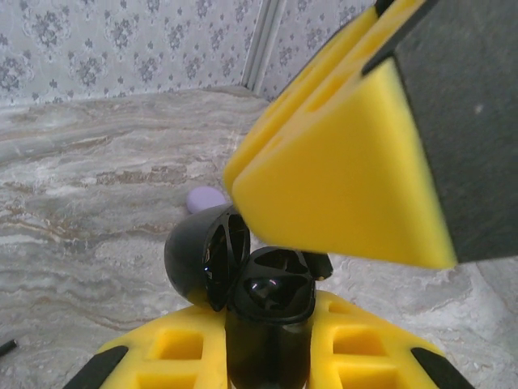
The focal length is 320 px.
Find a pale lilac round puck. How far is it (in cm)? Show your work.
Position in the image: (204, 198)
Edges: (186, 203), (220, 192)
Size in the image = sqrt((220 - 186)^2 + (203 - 192)^2) = 36 px
Real size: about 4.6 cm
Depth = focal length * real size / size in the image = 320 * 4.6 / 36 = 40.9 cm
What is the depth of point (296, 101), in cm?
8.2
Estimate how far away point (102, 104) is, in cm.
53.3
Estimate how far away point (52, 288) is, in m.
0.269
